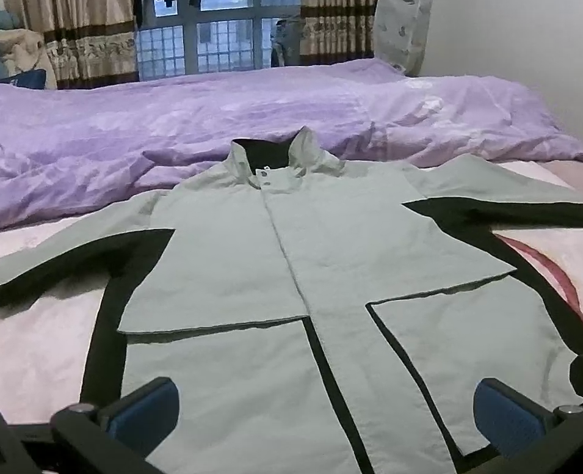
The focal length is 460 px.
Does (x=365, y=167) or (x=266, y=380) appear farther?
(x=365, y=167)

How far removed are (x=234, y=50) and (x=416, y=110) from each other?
9.908ft

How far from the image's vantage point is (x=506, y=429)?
0.333ft

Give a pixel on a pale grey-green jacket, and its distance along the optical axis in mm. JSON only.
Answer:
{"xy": [320, 300], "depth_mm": 491}

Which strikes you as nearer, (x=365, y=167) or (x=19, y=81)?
(x=365, y=167)

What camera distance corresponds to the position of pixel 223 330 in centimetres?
46.2

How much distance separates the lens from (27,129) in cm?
112.7

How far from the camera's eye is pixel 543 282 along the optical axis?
464 mm

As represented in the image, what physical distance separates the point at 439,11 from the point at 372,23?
1.747 ft

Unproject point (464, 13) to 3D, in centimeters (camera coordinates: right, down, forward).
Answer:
(87.1, -118.0, 204.7)

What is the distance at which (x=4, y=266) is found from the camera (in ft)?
1.947

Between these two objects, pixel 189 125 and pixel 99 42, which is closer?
pixel 189 125

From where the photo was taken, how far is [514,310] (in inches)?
16.69

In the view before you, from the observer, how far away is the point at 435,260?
1.781ft

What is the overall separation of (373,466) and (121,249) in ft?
1.476

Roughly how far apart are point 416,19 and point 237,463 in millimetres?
2766

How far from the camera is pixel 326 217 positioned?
2.214 feet

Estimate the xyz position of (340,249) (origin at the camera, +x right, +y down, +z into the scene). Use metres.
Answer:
(0.063, 0.016, 0.589)
